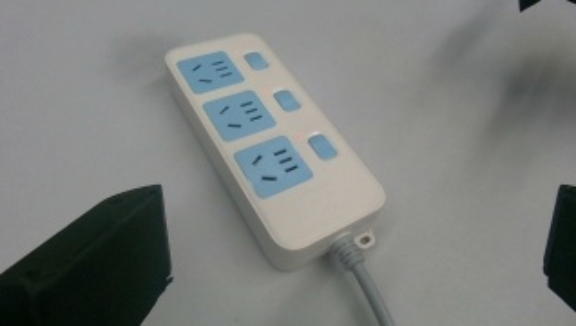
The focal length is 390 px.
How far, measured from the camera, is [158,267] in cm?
8.6

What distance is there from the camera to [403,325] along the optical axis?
0.199 m

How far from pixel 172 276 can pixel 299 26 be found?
0.244m

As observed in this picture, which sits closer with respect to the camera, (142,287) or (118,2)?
(142,287)

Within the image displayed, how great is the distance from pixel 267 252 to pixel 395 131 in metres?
0.139

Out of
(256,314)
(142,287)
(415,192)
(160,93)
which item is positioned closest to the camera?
(142,287)

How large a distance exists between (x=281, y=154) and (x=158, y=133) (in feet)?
0.299

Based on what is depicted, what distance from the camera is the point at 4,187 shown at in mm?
232

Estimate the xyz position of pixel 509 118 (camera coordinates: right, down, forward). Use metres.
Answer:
(0.182, -0.037, 0.309)

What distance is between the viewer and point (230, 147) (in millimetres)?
225

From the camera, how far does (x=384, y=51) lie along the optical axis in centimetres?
34.5

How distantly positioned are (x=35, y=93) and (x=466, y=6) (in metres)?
0.403

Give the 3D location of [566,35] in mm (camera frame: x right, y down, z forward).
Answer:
(297, -137, 397)

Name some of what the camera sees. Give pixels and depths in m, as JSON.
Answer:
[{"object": "strip", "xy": [272, 145], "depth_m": 0.228}]

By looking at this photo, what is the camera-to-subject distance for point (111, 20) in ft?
1.086

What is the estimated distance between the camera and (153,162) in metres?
0.250

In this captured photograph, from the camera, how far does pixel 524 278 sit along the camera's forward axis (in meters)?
0.222

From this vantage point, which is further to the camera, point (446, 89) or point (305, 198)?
point (446, 89)
